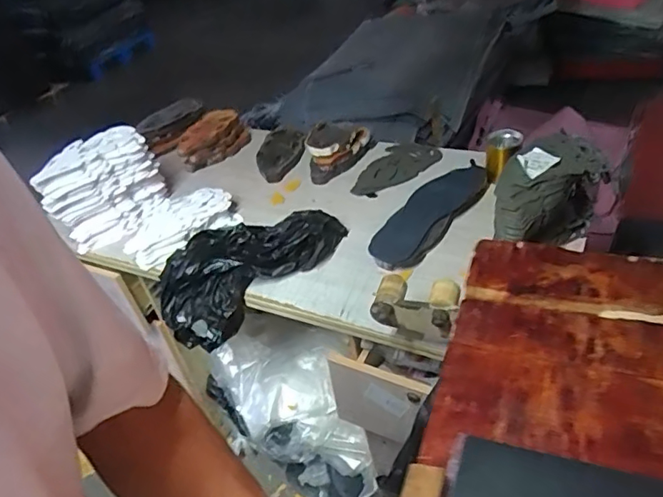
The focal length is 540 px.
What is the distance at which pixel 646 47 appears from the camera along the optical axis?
2.28m

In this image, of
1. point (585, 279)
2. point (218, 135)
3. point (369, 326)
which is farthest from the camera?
point (218, 135)

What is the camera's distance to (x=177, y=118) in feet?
5.07

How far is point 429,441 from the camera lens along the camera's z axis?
551 mm

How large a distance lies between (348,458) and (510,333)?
2.367 feet

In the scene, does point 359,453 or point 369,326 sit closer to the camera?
point 369,326

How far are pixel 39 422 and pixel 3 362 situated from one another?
0.04m

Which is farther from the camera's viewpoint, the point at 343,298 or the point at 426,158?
the point at 426,158

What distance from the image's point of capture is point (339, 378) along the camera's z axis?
0.91 meters

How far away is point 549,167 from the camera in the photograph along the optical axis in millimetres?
848

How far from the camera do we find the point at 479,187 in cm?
109.8

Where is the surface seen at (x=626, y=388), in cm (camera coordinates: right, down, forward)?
(30.4, 14.4, 55.5)

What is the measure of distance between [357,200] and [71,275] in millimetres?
884

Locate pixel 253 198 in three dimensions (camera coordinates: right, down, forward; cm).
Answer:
(-18.2, -11.7, 125.6)

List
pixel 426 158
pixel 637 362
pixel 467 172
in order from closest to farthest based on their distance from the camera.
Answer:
pixel 637 362 < pixel 467 172 < pixel 426 158

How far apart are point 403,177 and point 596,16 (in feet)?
5.73

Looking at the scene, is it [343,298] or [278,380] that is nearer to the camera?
[343,298]

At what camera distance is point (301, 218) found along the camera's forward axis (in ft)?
3.28

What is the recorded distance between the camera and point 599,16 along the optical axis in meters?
2.32

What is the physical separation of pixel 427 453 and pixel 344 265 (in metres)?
0.50

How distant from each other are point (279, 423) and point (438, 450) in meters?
0.80

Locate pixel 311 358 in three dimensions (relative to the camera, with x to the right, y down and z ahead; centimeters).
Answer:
(-4.9, 26.7, 130.3)

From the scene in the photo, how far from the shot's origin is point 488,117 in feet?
7.46
